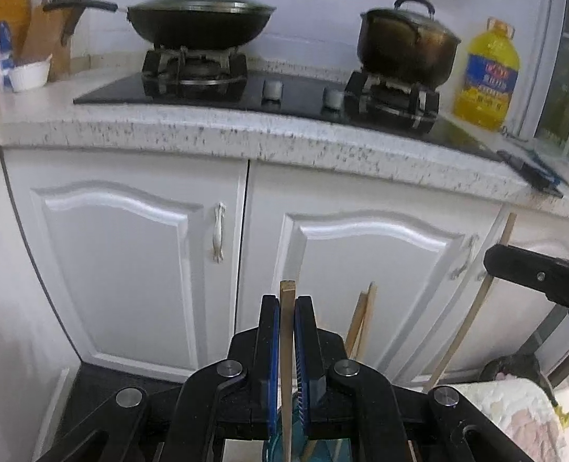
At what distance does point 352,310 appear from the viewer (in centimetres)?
61.2

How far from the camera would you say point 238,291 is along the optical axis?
577mm

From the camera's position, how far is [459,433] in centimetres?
5.3

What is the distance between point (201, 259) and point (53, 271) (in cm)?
34.9

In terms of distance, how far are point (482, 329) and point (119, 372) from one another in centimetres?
100.6

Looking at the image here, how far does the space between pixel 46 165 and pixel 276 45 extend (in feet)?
2.272

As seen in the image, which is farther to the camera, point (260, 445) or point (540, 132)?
point (540, 132)

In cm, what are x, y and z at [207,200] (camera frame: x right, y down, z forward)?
(-11.2, -4.5, 46.0)

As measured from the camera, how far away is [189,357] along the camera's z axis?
2.321ft

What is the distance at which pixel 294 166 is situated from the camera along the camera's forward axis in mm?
435

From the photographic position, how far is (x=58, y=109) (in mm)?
392

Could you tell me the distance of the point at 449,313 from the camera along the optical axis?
64.0 centimetres

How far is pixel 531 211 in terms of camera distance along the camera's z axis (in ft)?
1.577

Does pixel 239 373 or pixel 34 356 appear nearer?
pixel 239 373

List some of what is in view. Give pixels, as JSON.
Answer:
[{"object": "thin wooden chopstick", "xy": [287, 391]}]

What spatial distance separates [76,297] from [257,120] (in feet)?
1.787

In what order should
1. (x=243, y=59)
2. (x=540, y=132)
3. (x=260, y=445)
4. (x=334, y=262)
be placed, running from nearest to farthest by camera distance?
(x=260, y=445) < (x=334, y=262) < (x=243, y=59) < (x=540, y=132)

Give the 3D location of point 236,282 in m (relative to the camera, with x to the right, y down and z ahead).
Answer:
(-0.084, 0.090, 0.560)
